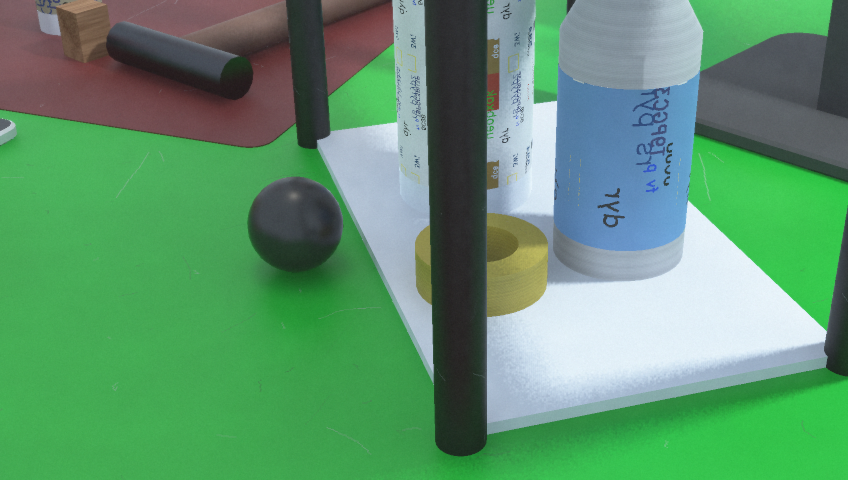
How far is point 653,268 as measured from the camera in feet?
1.69

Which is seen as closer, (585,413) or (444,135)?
(444,135)

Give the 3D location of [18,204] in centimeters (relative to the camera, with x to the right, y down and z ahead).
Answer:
(-20.6, -1.8, 60.4)

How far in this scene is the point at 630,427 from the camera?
0.43 meters

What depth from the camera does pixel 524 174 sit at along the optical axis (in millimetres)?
573

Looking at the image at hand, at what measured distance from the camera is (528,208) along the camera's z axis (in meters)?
0.58

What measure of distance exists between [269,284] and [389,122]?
0.607 ft

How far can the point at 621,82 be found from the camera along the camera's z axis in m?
0.47

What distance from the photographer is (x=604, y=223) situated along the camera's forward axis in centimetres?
50.3

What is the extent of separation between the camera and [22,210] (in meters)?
0.60

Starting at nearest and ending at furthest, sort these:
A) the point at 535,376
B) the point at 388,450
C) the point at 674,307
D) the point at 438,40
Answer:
1. the point at 438,40
2. the point at 388,450
3. the point at 535,376
4. the point at 674,307

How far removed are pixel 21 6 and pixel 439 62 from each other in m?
0.63

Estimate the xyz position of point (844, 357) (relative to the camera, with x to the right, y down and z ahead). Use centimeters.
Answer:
(16.1, 4.5, 45.5)

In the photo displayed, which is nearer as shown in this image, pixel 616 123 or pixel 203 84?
pixel 616 123

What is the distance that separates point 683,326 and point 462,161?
0.16 metres

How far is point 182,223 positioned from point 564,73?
0.682 ft

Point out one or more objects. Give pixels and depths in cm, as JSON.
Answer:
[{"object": "block", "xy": [84, 29], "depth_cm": 77.2}]

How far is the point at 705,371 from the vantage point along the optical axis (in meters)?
0.46
